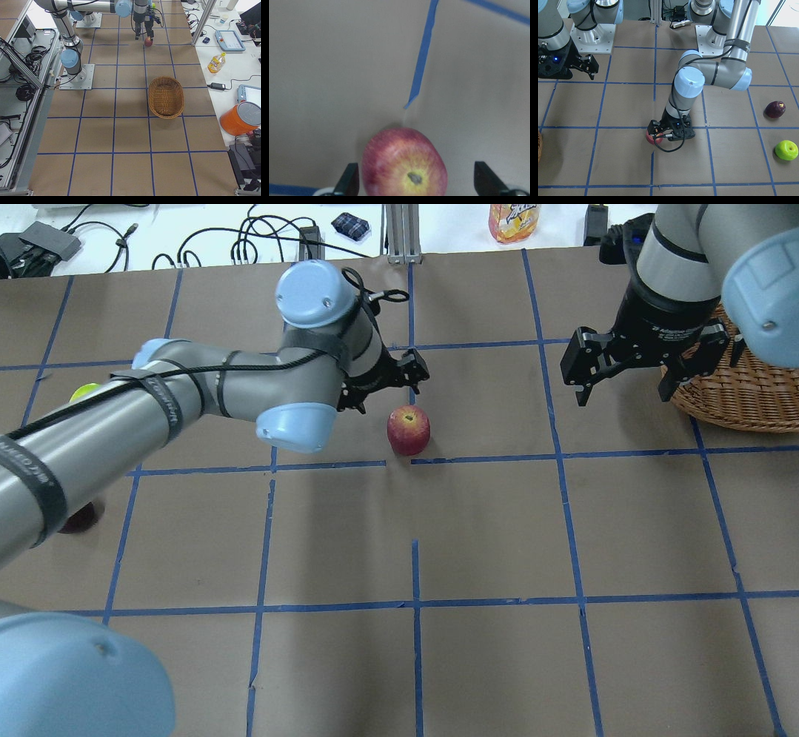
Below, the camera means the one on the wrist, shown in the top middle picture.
> Say whether the apple at pixel (x=403, y=163) is less than 4 centimetres from the pincer tips. True or false?
True
